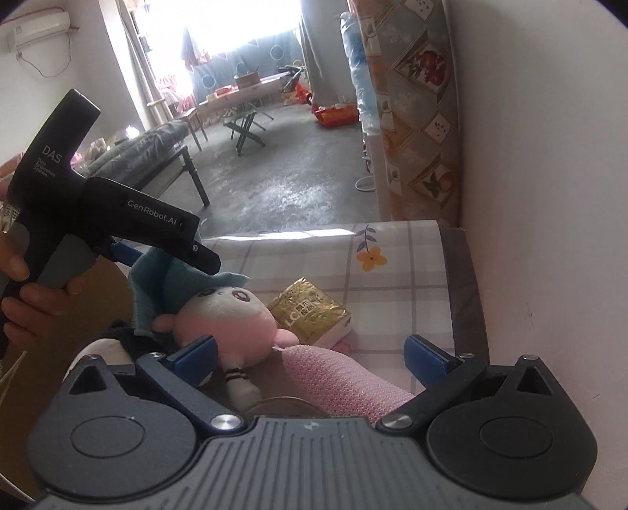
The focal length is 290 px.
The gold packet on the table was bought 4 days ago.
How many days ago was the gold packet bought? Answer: The gold packet was bought 4 days ago.
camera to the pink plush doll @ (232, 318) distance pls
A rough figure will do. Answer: 9 inches
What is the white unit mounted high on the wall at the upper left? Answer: It is an air conditioner.
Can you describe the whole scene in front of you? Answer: Your black gripper with blue pads is over a table with a checked cloth, where a plush toy, a gold packet and a textured pink object are lying. A hand on the left holds another black device. Behind the table is a room with a grey floor, some furniture and a bright window or opening.
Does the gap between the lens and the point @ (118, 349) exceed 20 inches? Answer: No
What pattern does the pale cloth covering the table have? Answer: A checked pattern with a flower.
